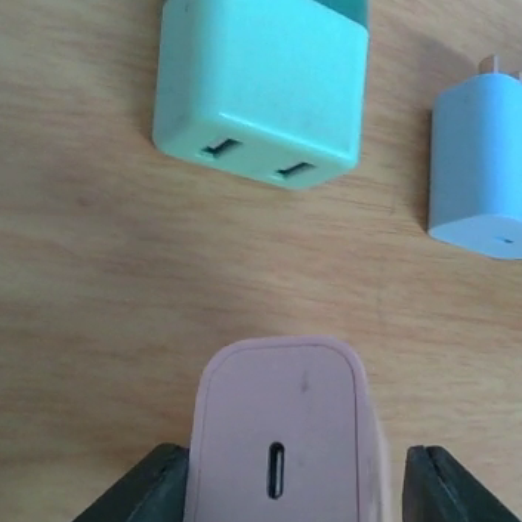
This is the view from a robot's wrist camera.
In standard image pixel coordinates, would the check x(the light blue plug @ 502,172) < x(the pink plug @ 280,499) pass?
=> no
If I exchange the positions of the light blue plug @ 502,172 and the light green plug @ 265,68, which way does the light blue plug @ 502,172 travel in this photo, left or right?
=> left
Suppose the lens is sharp at the distance of the light blue plug @ 502,172. Is the pink plug @ 280,499 blurry from being behind the focus or in front of the focus?
=> in front of the focus
